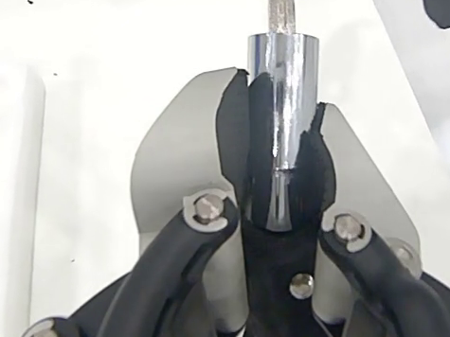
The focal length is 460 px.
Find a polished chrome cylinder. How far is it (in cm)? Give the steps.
Pixel: (283, 62)
Edge pixels: (284, 32), (284, 230)
Apparent size = 230 − 32 = 198 px
Real size ≈ 4.8 cm
Distance from the camera = focal length × real size ÷ apparent size = 460 × 4.8 ÷ 198 = 11.2 cm
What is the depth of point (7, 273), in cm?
30.3
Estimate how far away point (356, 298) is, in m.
0.077
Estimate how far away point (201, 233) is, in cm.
7.9
